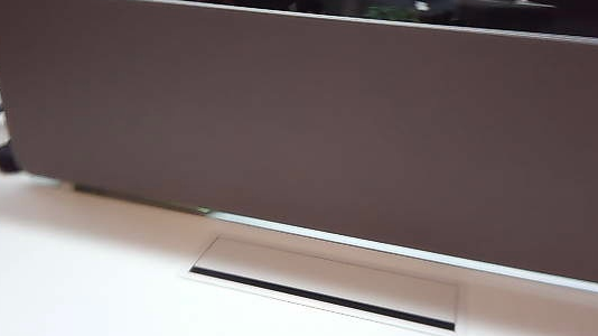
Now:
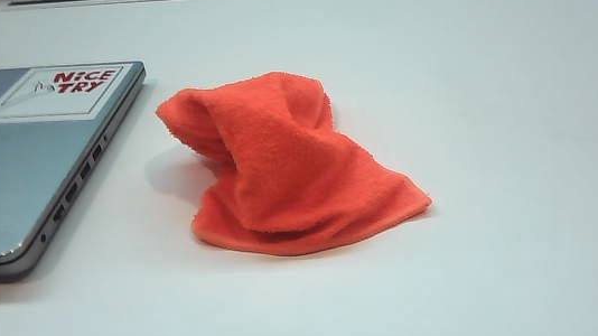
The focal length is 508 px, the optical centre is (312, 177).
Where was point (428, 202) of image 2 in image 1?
out of view
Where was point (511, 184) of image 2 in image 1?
out of view
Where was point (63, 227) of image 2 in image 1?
out of view
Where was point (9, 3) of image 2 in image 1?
[191, 269]
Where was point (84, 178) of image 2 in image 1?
out of view
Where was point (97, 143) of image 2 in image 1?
out of view
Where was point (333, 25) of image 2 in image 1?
out of view
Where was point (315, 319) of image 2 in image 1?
out of view
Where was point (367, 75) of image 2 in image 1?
out of view
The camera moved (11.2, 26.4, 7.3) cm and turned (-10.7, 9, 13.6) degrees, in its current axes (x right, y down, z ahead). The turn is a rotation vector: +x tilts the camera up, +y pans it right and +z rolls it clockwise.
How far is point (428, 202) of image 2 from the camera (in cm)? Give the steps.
In image 1: out of view, so can't triangulate
Depth by eye ≈ 28.6 cm
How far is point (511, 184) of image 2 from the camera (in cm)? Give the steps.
In image 1: out of view, so can't triangulate
Depth by eye ≈ 29.9 cm
